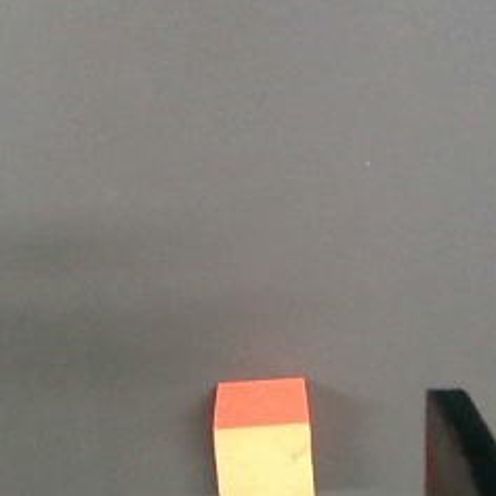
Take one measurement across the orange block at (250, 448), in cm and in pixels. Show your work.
Actual size ≈ 6.2 cm
Edges: (213, 451), (311, 445)
Size in the image = √((311 − 213)² + (451 − 445)²) = 98 px
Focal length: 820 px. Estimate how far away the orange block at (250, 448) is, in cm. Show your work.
Depth = focal length × actual size / size in the image = 820 × 6.2 / 98 = 51.9 cm
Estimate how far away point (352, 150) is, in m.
0.529
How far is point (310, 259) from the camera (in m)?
0.543
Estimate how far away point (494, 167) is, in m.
0.527
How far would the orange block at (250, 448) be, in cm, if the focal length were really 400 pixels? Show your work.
Depth = focal length × actual size / size in the image = 400 × 6.2 / 98 = 25.3 cm
